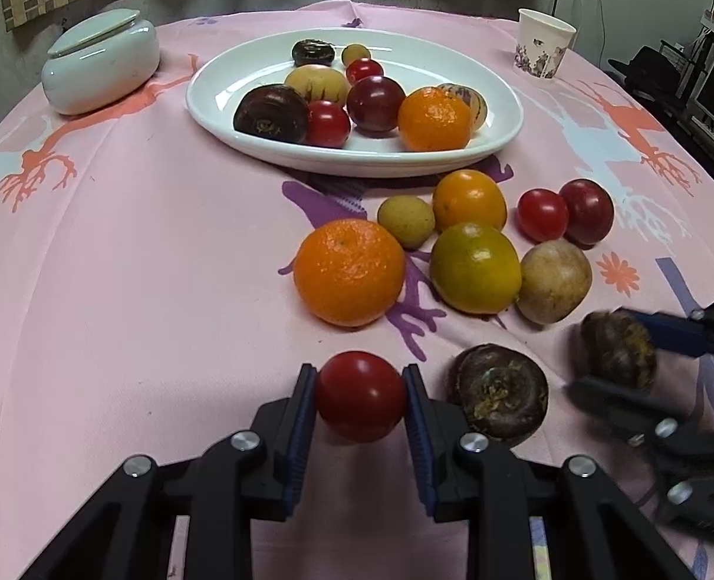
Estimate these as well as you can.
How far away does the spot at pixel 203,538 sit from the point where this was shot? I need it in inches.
1.9
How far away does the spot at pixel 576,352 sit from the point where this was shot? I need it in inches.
5.8
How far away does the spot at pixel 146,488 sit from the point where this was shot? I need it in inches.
2.3
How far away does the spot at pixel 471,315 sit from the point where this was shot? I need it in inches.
6.2
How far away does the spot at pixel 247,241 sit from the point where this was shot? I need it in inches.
6.9
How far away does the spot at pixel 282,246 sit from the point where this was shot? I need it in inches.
6.9
